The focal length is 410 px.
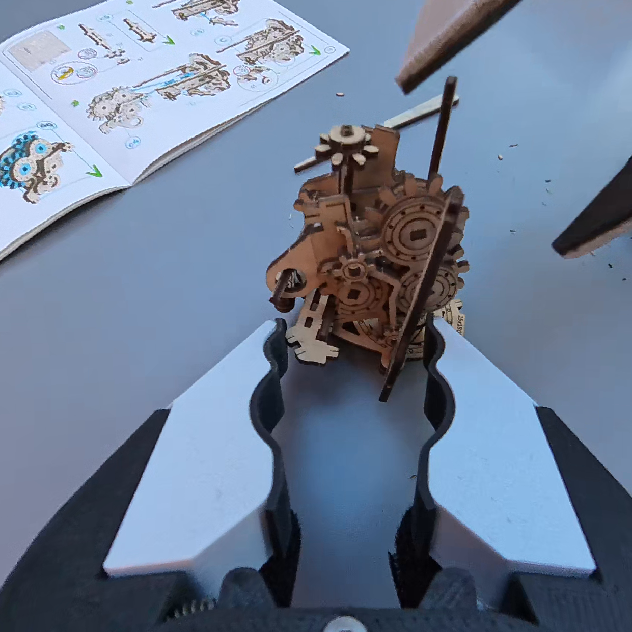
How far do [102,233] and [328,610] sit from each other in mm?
202

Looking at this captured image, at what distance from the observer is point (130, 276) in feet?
0.643

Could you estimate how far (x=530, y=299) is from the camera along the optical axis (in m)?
0.175

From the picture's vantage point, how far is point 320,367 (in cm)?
16.7

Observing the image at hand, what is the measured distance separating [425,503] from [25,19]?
36.6 cm

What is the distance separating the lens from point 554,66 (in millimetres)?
250

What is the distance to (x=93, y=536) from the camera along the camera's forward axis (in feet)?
0.221

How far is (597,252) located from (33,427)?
251mm

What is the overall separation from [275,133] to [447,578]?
22.8 cm

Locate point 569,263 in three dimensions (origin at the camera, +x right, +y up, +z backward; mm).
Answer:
(119, 24, -183)

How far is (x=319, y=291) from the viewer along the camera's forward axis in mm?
141

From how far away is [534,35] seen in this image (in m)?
0.264

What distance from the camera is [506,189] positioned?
0.207 metres

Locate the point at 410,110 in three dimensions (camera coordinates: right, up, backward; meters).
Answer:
(0.054, 0.111, -0.234)

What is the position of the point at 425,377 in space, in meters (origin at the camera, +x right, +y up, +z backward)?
(0.046, -0.026, -0.162)

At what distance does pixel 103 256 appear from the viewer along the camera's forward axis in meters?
0.202
